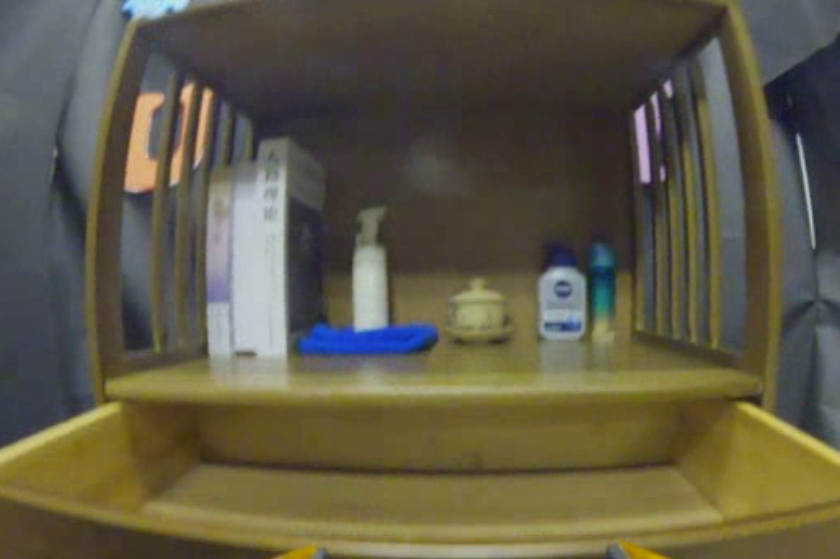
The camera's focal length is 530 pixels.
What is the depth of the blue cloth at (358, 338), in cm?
59.4
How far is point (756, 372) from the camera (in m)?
0.365
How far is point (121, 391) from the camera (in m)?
0.358
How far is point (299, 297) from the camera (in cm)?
58.7
